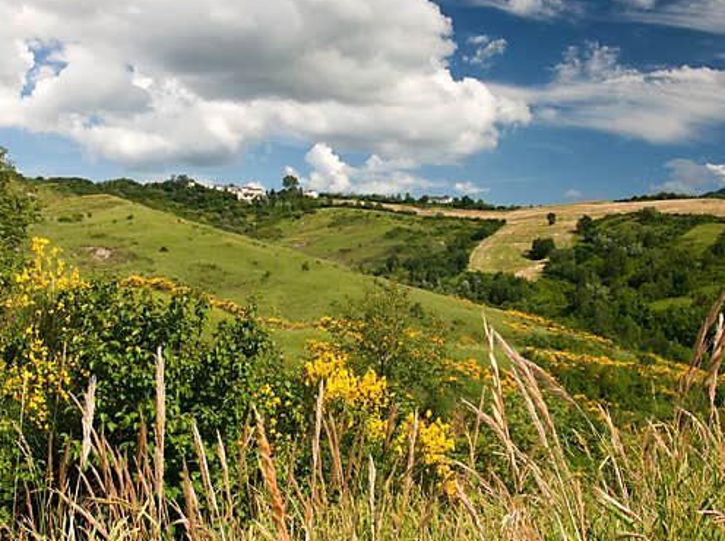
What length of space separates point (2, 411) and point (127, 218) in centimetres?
5997

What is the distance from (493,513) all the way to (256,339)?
12.2 metres

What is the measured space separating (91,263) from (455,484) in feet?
194

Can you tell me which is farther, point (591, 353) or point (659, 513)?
point (591, 353)

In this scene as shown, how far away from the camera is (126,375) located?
1314 cm

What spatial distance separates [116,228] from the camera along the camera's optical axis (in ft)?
219

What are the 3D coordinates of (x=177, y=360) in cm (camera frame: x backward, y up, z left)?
(-1347, -162, 326)

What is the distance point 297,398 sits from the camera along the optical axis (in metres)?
16.2

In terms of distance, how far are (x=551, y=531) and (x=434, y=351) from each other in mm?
22002

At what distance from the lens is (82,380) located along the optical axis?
1414 cm

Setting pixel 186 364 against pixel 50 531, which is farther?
pixel 186 364

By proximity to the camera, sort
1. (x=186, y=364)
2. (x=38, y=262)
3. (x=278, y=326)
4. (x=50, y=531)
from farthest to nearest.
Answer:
(x=278, y=326) > (x=38, y=262) > (x=186, y=364) > (x=50, y=531)

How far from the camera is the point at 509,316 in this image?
60.0 meters

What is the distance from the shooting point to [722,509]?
2016 millimetres

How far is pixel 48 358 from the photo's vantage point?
49.7 ft

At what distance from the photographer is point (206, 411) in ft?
43.2

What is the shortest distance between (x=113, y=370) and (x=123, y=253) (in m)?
49.8

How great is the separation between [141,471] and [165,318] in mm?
11863

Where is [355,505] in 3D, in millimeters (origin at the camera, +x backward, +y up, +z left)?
(-2888, -925, 25)

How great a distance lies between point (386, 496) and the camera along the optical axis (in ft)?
9.48

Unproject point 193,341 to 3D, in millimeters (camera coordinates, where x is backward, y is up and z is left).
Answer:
(-14571, -1385, 3219)

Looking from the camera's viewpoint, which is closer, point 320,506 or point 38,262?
point 320,506

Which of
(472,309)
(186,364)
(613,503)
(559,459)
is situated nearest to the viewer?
(613,503)
